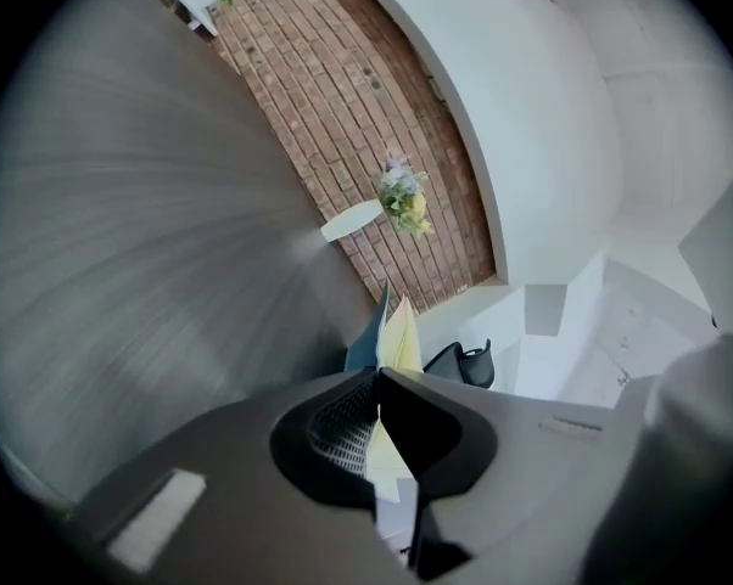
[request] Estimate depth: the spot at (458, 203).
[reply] Approximately 721 mm
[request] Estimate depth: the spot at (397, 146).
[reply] Approximately 591 mm
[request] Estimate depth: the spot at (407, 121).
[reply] Approximately 541 mm
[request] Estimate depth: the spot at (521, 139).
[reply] Approximately 477 mm
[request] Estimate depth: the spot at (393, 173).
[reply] Approximately 472 mm
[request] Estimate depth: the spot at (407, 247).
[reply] Approximately 796 mm
